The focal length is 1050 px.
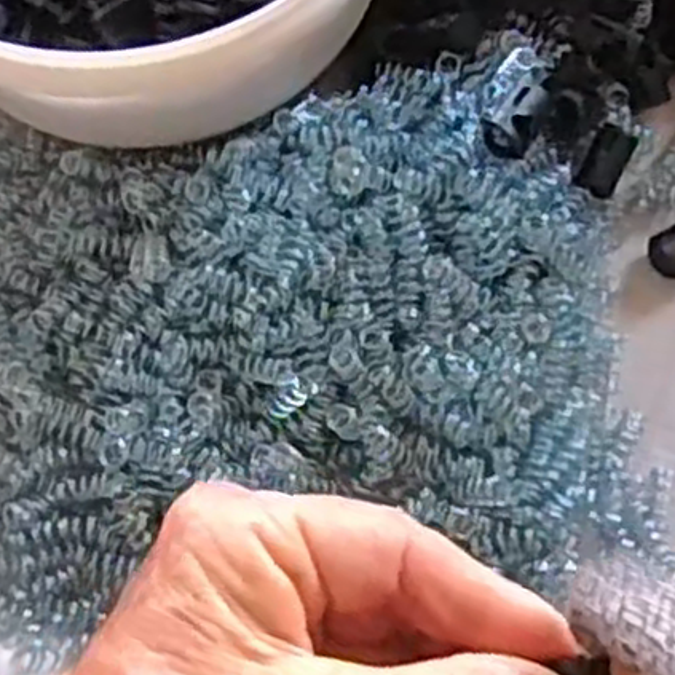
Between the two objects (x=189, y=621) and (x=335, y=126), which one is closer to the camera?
(x=189, y=621)

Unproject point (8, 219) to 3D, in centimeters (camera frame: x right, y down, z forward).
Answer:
(-9.5, -3.4, 29.5)

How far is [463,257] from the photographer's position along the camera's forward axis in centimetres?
28.7

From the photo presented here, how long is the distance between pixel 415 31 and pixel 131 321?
0.12 meters

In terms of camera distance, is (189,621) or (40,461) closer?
(189,621)

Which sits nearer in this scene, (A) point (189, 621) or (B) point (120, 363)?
(A) point (189, 621)

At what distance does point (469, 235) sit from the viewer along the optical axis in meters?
0.29

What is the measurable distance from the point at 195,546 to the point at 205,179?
0.11 meters

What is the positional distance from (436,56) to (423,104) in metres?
0.02

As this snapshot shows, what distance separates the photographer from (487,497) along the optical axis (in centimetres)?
28.5

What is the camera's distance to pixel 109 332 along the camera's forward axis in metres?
0.28

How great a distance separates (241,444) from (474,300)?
0.07 meters

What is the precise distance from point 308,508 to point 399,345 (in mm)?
70

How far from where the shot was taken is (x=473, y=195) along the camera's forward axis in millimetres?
288

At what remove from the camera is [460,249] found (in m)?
0.29

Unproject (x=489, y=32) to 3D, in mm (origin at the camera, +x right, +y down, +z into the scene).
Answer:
(44, -89, 305)

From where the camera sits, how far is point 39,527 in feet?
0.90

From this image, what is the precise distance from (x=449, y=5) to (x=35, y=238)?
138 millimetres

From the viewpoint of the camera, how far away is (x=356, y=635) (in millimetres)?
250

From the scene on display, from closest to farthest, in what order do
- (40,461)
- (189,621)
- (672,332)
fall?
(189,621), (40,461), (672,332)

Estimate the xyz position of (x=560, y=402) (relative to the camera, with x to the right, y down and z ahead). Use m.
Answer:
(0.059, 0.016, 0.295)

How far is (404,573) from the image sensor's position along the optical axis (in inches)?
9.10

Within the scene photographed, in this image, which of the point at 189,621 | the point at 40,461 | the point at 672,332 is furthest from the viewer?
the point at 672,332
